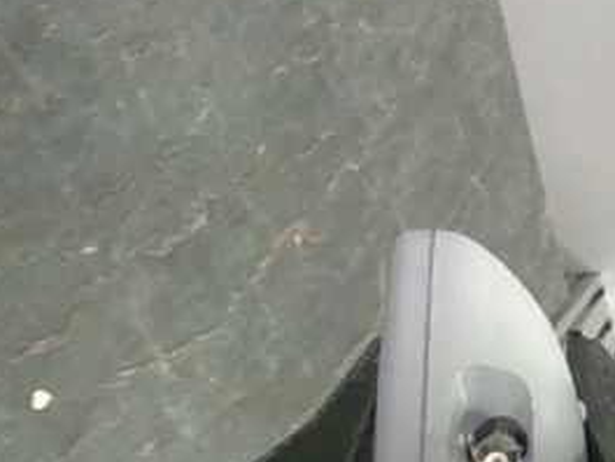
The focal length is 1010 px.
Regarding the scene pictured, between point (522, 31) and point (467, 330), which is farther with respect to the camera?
point (522, 31)

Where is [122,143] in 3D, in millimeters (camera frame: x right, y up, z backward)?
(-66, 32, -392)

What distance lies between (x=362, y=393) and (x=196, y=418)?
0.975ft

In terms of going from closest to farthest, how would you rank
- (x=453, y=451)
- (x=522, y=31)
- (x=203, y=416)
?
(x=453, y=451) → (x=203, y=416) → (x=522, y=31)

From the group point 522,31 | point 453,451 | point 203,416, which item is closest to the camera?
point 453,451

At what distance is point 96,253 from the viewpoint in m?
0.376

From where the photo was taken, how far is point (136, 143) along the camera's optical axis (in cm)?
39.8

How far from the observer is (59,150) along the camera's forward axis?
1.209 ft

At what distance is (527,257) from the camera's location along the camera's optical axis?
2.274ft

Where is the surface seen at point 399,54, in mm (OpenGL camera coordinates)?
(54, 100, -573)

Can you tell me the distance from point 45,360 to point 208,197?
105 millimetres

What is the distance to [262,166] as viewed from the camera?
458mm

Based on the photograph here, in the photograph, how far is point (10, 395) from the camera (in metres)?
0.341

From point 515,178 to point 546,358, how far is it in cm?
61.0

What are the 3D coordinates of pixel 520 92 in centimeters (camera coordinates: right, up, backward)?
(15.6, 10.1, -71.8)

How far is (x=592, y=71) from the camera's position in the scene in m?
0.745

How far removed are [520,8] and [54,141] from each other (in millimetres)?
480

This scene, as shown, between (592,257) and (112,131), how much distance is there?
0.509 metres

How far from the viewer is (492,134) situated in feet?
2.187

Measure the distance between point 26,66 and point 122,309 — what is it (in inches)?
3.55

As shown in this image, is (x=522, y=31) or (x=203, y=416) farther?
(x=522, y=31)

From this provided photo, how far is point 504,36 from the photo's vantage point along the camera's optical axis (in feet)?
2.300
